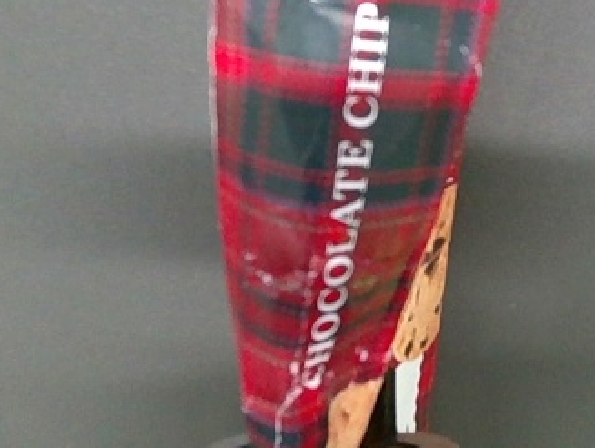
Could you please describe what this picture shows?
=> A red and dark green plaid package with white lettering and pictures of cookies is seen up close against a plain grey background, with dark shapes at the bottom edge.
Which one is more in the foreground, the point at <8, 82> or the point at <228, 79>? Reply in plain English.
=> The point at <228, 79>.
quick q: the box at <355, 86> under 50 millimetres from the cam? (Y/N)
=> N
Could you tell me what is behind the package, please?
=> A plain grey surface.
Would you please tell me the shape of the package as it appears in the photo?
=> It looks like a tall, upright shape that is narrower toward the bottom.
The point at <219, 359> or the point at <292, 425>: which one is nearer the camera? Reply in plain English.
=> That's the point at <292, 425>.
